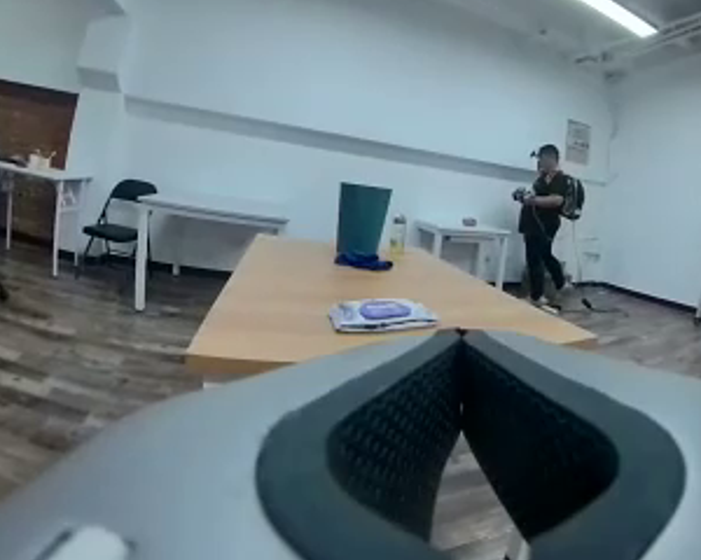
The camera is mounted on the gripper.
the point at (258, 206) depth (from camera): 2.869 meters
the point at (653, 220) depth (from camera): 3.111 meters
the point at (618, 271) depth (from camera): 3.667 meters
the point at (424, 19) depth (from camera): 2.848 meters
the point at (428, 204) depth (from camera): 3.517 meters
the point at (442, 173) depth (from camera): 3.453 meters
